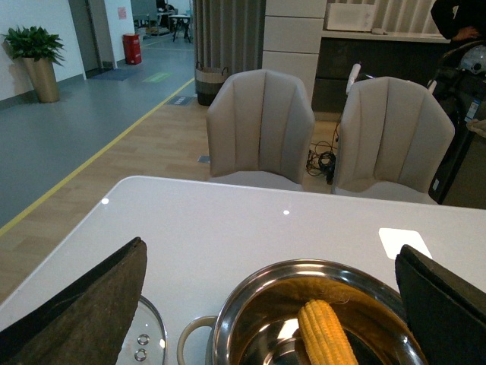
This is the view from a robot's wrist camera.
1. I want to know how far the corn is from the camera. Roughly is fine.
Maybe 0.35 m.
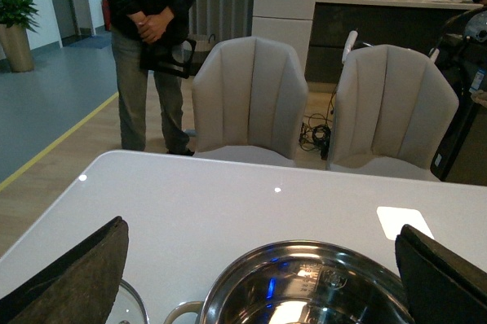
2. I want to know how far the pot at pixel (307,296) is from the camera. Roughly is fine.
Maybe 0.39 m.
